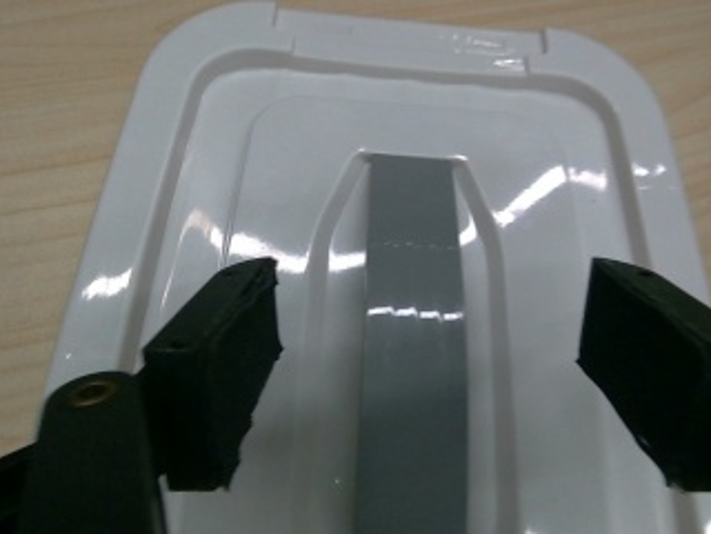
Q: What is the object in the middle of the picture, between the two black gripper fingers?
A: A white plastic lid
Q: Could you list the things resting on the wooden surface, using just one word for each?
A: Lid
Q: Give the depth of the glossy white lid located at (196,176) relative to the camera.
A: Approximately 15.0 cm
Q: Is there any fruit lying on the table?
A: No, none in view
